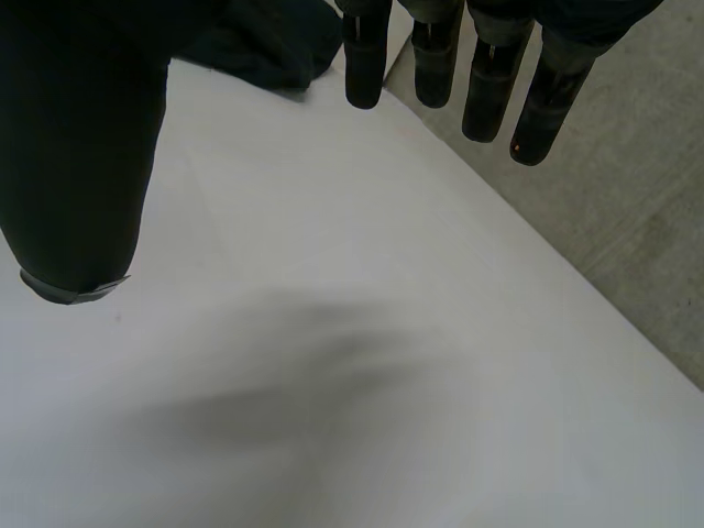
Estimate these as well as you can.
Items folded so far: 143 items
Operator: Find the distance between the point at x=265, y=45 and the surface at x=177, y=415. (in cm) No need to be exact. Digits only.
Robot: 46
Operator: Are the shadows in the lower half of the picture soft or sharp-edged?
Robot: Soft and blurry
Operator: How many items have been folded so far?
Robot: 143 items
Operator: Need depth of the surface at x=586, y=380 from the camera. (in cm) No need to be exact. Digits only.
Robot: 37
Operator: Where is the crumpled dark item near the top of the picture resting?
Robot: It is resting on the white surface.
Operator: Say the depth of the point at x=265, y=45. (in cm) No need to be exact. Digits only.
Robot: 51
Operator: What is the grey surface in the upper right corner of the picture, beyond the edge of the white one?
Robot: Floor
